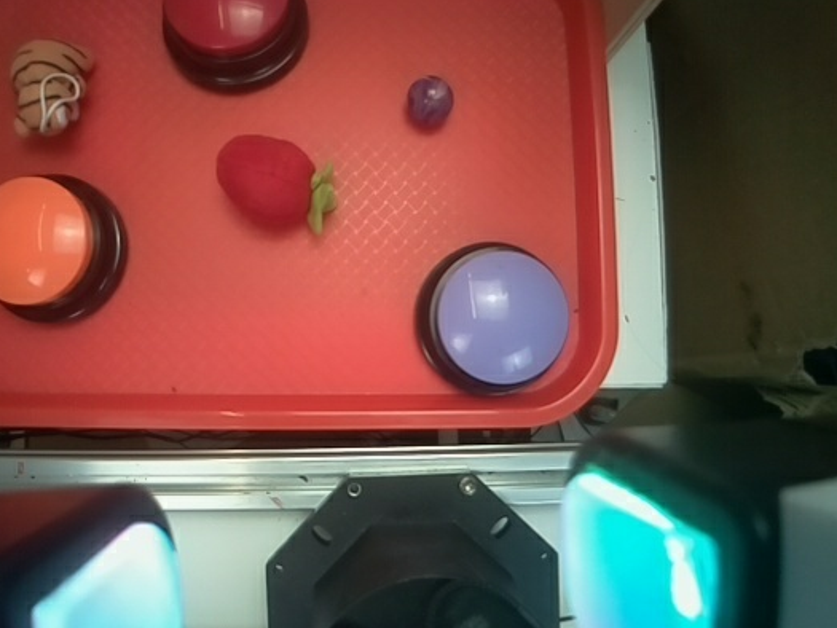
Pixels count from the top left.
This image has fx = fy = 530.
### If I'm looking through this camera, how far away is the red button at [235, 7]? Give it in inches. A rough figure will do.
10in

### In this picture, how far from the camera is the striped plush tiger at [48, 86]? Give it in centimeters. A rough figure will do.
26cm

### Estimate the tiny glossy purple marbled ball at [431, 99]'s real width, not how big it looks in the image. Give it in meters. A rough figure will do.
0.02m

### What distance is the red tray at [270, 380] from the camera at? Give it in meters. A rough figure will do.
0.28m

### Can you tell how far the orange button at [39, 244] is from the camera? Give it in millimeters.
246mm

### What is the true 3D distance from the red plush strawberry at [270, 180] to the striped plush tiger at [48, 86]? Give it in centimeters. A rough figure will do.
13cm

